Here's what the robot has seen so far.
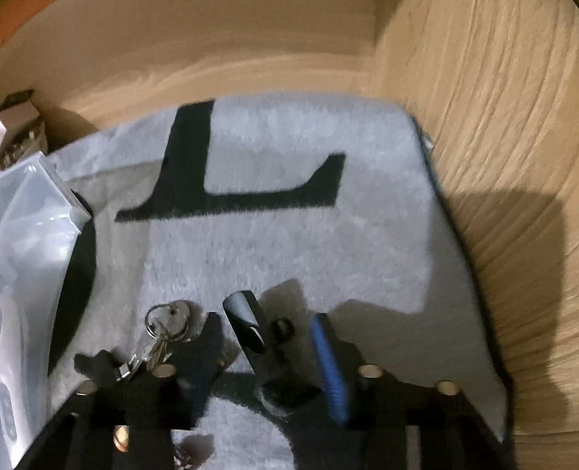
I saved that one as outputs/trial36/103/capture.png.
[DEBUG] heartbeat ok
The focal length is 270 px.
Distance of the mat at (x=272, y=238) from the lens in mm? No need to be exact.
160 mm
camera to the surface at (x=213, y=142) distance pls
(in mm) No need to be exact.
210 mm
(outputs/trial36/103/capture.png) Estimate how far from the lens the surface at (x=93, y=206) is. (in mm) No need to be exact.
180 mm
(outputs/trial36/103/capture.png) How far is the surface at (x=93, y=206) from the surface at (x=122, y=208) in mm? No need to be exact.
37 mm
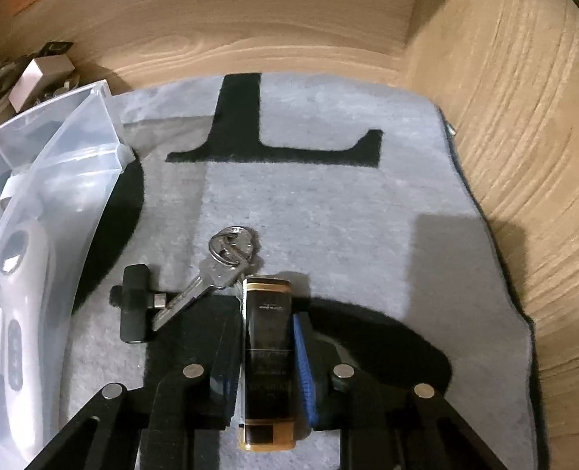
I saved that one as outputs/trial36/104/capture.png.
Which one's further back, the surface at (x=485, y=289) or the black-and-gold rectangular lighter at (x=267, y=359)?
the surface at (x=485, y=289)
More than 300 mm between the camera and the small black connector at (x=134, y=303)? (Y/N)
N
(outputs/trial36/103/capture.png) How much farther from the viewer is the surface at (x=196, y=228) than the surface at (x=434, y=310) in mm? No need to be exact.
36 mm
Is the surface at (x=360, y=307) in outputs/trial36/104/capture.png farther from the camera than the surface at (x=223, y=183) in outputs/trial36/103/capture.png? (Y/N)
N
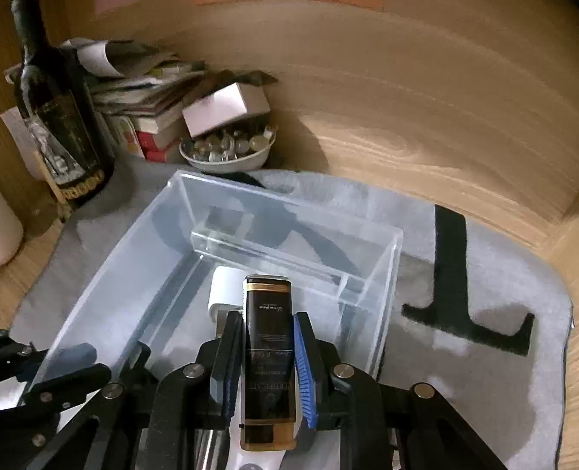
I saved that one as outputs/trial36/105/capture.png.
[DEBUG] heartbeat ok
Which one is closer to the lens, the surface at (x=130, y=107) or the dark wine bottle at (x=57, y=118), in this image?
the dark wine bottle at (x=57, y=118)
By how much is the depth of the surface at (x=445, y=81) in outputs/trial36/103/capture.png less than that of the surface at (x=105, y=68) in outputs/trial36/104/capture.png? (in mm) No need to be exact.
95 mm
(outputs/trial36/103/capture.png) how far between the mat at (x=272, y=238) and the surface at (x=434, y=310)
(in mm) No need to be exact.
105 mm
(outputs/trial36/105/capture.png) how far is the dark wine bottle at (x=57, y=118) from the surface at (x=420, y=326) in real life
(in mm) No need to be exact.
367 mm
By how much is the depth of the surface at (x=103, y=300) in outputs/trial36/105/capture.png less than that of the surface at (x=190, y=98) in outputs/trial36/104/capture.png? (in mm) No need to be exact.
101 mm
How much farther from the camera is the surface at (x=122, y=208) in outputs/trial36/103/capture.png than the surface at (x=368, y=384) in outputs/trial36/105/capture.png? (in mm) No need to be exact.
107 mm
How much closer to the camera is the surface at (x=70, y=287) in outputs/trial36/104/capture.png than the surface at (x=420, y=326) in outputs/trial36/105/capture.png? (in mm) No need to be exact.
69 mm
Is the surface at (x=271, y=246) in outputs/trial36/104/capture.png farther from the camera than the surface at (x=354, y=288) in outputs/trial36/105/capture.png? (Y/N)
N
